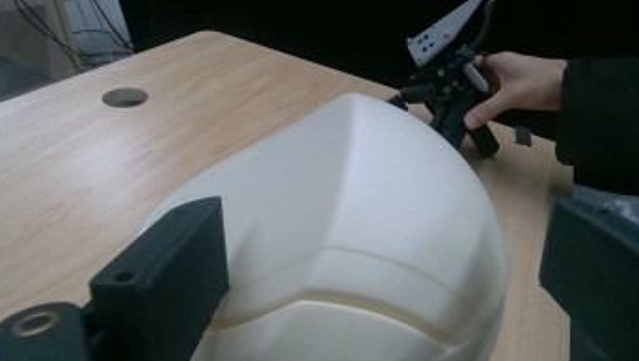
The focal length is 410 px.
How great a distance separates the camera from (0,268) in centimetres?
29.2

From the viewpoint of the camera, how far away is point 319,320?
81mm

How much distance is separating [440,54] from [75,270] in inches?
14.48

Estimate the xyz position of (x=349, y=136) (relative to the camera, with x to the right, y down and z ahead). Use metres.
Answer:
(0.008, -0.012, 0.111)

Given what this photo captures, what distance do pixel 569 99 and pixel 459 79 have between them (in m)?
0.105

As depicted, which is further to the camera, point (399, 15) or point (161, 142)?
point (399, 15)

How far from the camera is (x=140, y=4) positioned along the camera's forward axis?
4.633 feet

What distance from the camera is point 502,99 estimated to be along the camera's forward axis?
0.400 meters

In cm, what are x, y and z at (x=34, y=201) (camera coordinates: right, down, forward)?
(-23.6, 1.8, 34.5)

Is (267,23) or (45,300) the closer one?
(45,300)

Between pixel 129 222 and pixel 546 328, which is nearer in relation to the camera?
pixel 546 328

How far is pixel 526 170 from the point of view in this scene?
47.1 cm

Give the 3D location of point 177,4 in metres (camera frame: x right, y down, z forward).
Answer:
(-0.500, -0.624, 1.480)

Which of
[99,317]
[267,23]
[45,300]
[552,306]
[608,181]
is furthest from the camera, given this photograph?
[267,23]

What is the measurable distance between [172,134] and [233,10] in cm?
119.7

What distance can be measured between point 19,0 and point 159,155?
1.323 m

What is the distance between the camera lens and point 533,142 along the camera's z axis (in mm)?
525

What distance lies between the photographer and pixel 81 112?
18.01 inches

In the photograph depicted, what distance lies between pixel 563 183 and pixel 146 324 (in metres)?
0.503

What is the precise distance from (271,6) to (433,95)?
108.3 cm

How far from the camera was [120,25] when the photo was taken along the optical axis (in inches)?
74.02

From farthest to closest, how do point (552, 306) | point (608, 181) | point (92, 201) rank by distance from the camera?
point (608, 181) → point (92, 201) → point (552, 306)

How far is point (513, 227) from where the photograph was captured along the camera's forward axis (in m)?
0.387
